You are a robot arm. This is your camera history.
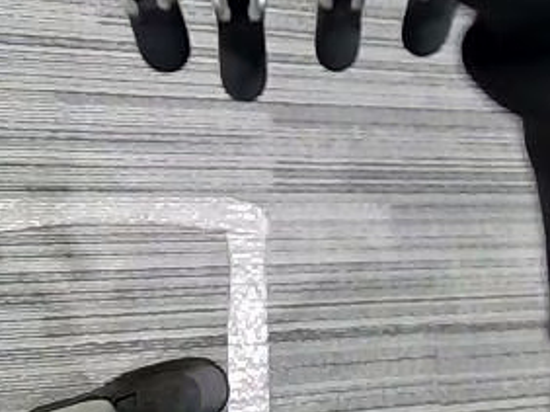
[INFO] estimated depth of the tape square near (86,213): 56.6 cm
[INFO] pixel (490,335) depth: 63.0 cm
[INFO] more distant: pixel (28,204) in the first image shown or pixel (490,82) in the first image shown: Pixel (28,204) in the first image shown
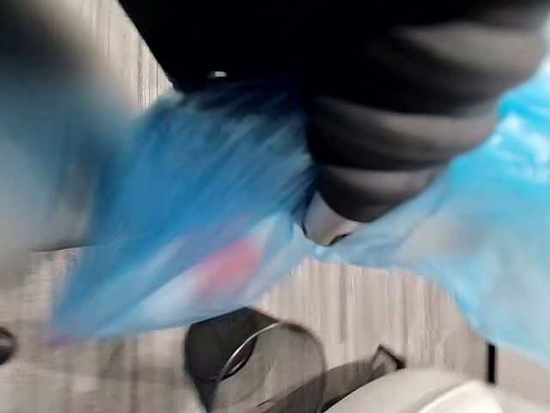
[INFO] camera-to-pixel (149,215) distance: 10.5 cm
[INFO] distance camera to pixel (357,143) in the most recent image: 5.8 cm
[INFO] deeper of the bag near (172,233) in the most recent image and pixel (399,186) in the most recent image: The bag near (172,233) in the most recent image
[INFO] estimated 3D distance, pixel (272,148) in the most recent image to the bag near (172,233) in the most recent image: 5.4 cm
